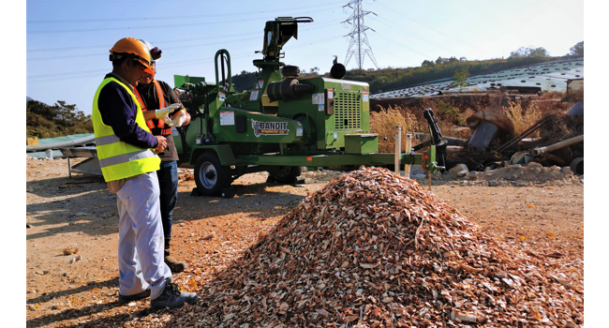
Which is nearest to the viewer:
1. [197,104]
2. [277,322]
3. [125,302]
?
[277,322]

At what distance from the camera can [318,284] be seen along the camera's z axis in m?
2.96

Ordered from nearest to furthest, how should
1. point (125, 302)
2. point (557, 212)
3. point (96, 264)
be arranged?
point (125, 302)
point (96, 264)
point (557, 212)

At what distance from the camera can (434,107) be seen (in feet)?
54.3

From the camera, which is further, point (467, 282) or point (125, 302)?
point (125, 302)

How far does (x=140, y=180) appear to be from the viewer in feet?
10.2

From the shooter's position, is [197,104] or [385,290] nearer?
[385,290]

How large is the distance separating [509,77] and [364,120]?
90.7 feet

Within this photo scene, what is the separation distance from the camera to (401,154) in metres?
7.22

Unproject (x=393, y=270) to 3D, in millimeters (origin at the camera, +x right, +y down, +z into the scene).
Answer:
(655, 786, 2885)

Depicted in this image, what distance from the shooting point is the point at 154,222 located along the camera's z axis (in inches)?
125

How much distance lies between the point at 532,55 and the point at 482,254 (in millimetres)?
44226

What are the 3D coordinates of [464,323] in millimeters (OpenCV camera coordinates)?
(1039, 1039, 2539)

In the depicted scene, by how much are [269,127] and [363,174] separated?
4.41m

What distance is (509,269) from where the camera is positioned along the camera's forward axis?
3061 millimetres

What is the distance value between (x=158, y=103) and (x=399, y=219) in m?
2.57

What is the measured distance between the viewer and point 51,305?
11.4ft

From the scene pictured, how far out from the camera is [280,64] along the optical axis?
883 cm

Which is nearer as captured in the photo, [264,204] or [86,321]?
[86,321]

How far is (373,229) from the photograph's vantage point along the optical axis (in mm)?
3215

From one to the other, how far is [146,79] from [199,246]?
8.06 feet

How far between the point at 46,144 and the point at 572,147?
20.2 meters

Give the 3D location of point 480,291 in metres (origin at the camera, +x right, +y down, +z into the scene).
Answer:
(1.24, 0.90, 2.75)
